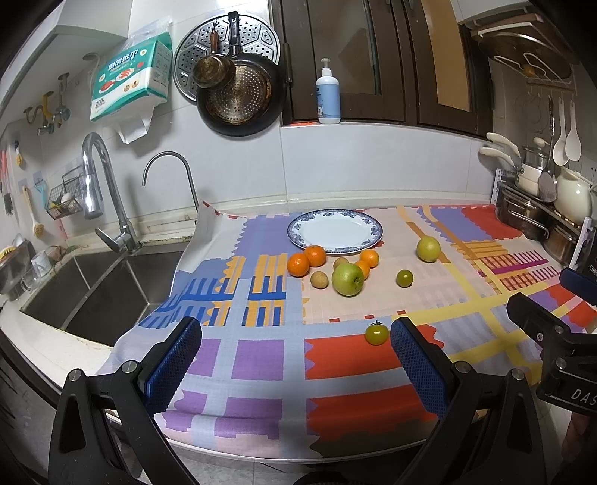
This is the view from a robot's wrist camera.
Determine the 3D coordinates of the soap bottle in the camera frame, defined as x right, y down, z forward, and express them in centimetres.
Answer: 8.3, -39.5, 47.2
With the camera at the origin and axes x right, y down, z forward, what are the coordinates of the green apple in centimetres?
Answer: 7.5, 3.7, 32.3
